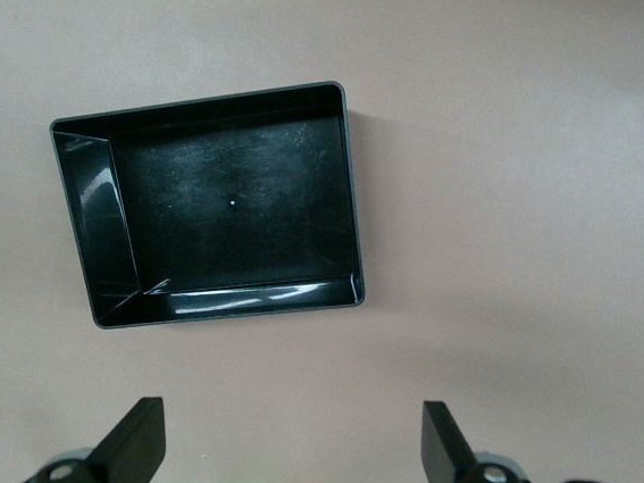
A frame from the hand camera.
Given the black box at (x=97, y=238) and pixel (x=130, y=463), return the one farther from the camera. Use a full sentence. Answer: Of the two, the black box at (x=97, y=238) and pixel (x=130, y=463), the farther is the black box at (x=97, y=238).
Give an estimate of the distance between pixel (x=117, y=410) and pixel (x=286, y=231). Use a full sentence. Answer: Measured in 3D, the distance from pixel (x=117, y=410) to pixel (x=286, y=231) is 14.9 inches.
